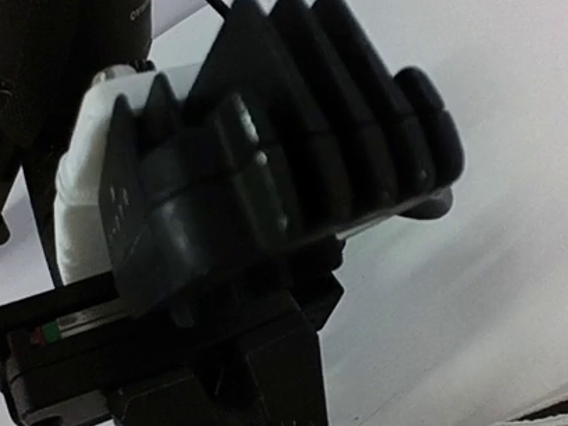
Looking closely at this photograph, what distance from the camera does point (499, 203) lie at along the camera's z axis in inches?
9.26

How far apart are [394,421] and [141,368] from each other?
0.136 m

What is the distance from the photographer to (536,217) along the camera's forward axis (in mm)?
221

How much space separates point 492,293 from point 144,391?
0.171 m

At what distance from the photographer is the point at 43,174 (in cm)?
14.4

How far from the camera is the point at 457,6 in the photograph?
355 millimetres

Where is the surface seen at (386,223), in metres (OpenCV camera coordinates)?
(0.056, 0.006, 0.256)

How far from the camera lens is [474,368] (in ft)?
0.629

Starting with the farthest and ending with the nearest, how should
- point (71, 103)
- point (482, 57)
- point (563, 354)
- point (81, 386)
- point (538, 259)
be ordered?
point (482, 57), point (538, 259), point (563, 354), point (71, 103), point (81, 386)

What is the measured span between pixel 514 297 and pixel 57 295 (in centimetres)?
19.0

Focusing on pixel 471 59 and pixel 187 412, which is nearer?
pixel 187 412

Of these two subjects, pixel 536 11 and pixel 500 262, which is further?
pixel 536 11

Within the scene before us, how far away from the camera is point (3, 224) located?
16.9 cm

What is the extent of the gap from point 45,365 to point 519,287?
0.648 feet

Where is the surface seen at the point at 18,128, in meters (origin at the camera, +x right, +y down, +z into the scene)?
(-0.084, -0.026, 0.134)

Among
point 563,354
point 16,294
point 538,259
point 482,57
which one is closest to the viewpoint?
point 563,354

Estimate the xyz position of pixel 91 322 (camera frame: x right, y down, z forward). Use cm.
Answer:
(-4.3, 2.5, 10.0)

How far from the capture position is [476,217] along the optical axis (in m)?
0.236

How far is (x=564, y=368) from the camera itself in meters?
0.174

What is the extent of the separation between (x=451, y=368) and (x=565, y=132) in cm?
15.3

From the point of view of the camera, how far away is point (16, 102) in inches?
4.96

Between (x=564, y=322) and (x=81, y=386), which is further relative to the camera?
(x=564, y=322)

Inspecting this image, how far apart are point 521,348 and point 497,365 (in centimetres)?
1.3
